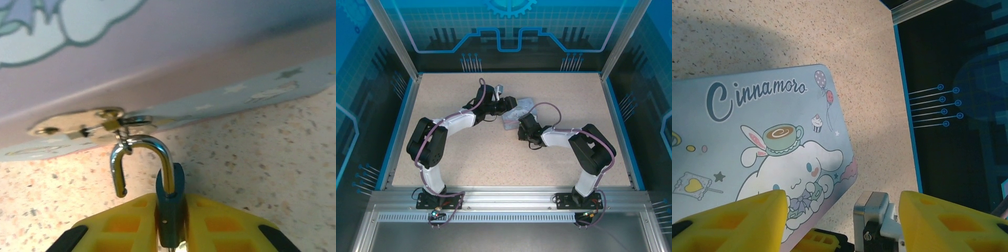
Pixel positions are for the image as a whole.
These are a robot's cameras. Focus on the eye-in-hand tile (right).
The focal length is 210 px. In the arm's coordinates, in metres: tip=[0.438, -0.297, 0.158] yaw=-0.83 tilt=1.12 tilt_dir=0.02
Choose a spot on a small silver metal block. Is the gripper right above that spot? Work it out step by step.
Small silver metal block: pixel (874, 215)
Going straight down, the gripper lands at: (758, 194)
Error right in the picture ≈ 0.066 m
Error up in the picture ≈ -0.015 m
Picture right, in the arm's axes = (cos(yaw), sin(yaw)) = (cos(-0.83), sin(-0.83)) = (0.675, -0.738)
Picture up, in the arm's axes = (-sin(yaw), cos(yaw)) = (0.738, 0.675)
Move = error right × picture right + error up × picture up = 0.066 × (0.675, -0.738) + (-0.015) × (0.738, 0.675) = (0.033, -0.059) m
New position = tip + move = (0.438, -0.297) + (0.033, -0.059) = (0.471, -0.356) m
Distance to move = √(0.033² + (-0.059)²) = 0.068 m
Lined up (within 0.02 m)? 0.068 ≥ 0.02, so no
